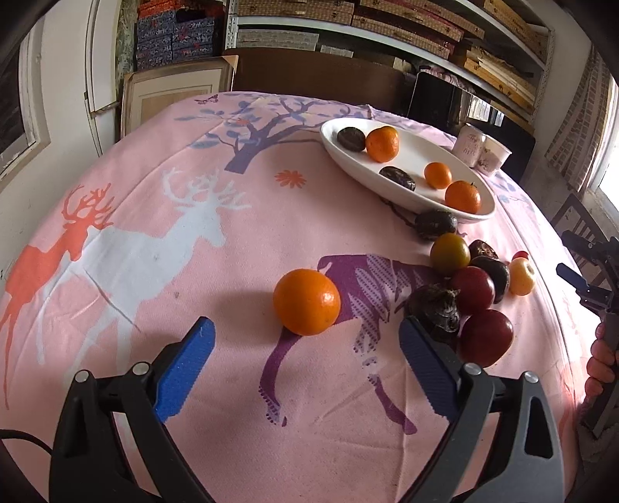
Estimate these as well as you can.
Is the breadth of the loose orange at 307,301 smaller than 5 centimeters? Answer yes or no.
yes

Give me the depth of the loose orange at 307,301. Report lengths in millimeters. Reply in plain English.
In camera coordinates, the loose orange at 307,301 has a depth of 117 millimeters.

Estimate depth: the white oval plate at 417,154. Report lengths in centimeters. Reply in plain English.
From the viewpoint of this photo, the white oval plate at 417,154 is 34.5 centimeters away.

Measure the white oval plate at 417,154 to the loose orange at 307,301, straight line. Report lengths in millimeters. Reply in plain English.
The segment joining the white oval plate at 417,154 and the loose orange at 307,301 has a length of 352 millimeters.

